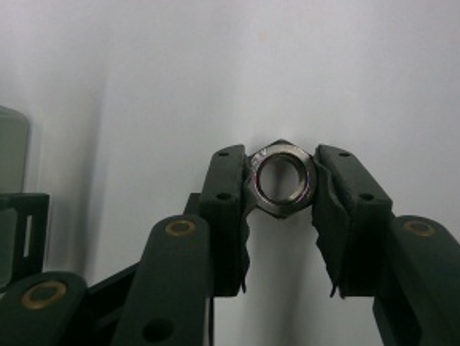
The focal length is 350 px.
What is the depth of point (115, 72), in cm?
11.0
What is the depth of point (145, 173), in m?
0.111
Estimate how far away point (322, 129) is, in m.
0.112
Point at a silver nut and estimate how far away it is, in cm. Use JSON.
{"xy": [282, 150], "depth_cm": 9.5}
